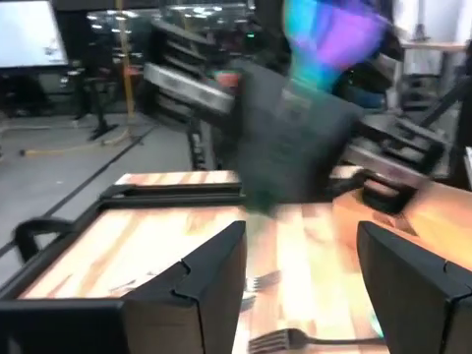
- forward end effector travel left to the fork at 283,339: 17.7cm.
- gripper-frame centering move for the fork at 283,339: 0.2cm right; 23.5cm down.
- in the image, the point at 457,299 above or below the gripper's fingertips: Below.
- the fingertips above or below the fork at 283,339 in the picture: Above.
